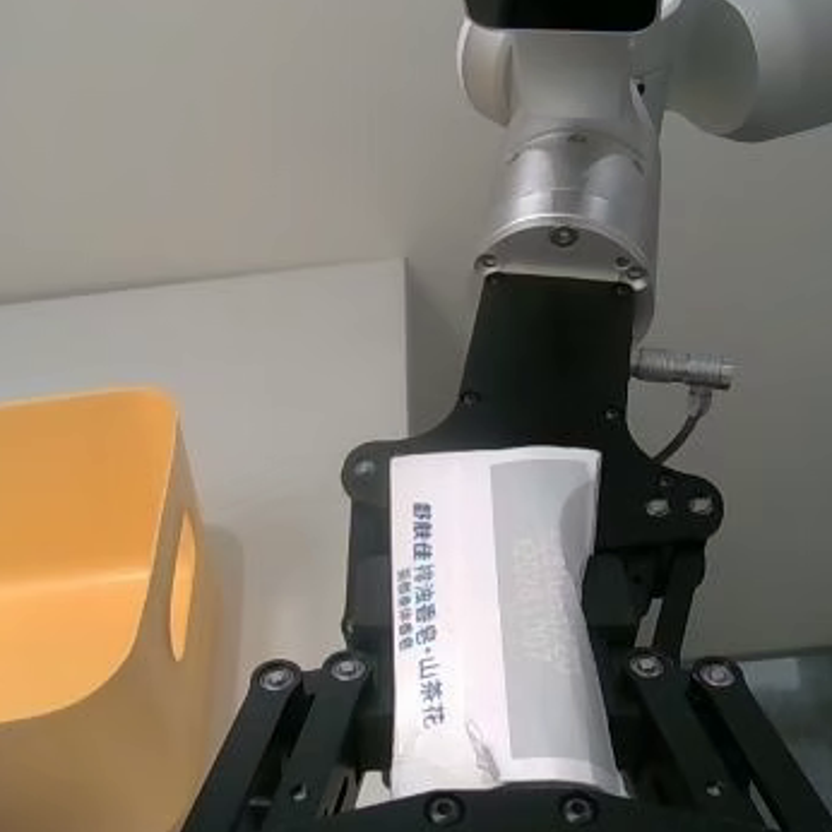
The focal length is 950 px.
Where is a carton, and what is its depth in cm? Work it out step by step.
Pixel: (498, 609)
Edges: (393, 623), (586, 621)
Size in the image = √((586 − 393)² + (623 − 621)²) = 193 px
Actual size ≈ 3.0 cm
Distance = focal length × actual size / size in the image = 950 × 3.0 / 193 = 14.8 cm
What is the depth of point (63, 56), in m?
0.739
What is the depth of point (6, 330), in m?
0.826
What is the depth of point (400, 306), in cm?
81.4
